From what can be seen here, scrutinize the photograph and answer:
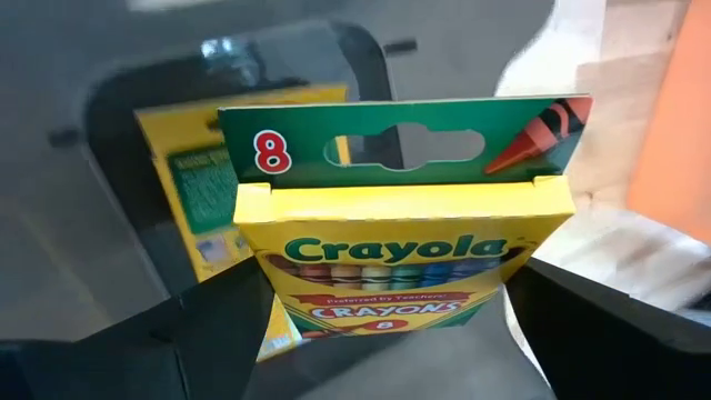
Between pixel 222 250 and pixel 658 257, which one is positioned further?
pixel 658 257

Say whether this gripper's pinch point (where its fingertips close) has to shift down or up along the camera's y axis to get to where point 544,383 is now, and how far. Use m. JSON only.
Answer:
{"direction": "down", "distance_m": 0.143}

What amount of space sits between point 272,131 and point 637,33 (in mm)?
302

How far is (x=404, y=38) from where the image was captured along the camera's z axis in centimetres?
18.0

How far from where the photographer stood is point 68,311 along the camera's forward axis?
5.76 inches

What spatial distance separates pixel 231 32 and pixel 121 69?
4.3 cm

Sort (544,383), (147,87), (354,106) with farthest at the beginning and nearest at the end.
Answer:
1. (544,383)
2. (147,87)
3. (354,106)

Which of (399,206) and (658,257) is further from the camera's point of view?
(658,257)

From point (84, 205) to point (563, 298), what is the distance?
0.165m

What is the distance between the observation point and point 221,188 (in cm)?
13.8

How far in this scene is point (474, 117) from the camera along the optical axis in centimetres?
6.9

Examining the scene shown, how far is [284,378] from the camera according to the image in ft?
0.626

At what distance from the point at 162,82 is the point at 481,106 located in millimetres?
124

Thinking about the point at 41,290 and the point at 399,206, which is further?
the point at 41,290

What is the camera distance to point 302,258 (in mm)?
83

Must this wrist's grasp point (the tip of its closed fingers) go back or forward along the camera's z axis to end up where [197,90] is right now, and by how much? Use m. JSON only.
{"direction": "forward", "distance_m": 0.034}

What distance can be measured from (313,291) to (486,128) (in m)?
0.061

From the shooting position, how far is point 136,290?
15.6 cm

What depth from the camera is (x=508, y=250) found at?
83mm

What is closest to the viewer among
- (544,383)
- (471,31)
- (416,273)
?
(416,273)

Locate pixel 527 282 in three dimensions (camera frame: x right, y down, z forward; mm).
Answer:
(44, 21, 94)

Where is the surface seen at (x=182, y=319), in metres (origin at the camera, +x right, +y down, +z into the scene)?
(-0.032, 0.021, 0.065)

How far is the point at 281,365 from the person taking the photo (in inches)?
7.43

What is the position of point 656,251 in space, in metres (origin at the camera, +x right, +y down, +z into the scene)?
(0.295, 0.048, 0.352)

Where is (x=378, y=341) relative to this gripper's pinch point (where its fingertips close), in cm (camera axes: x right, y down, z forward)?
(0.2, 6.4, 10.5)

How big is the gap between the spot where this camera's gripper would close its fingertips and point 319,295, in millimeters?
24

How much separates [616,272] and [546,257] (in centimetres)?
10.9
